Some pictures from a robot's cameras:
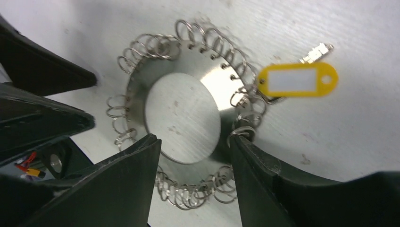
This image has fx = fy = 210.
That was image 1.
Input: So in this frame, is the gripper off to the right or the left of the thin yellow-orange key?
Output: Left
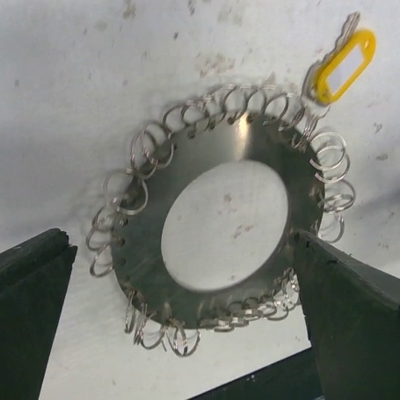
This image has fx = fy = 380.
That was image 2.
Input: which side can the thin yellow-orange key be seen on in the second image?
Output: Right
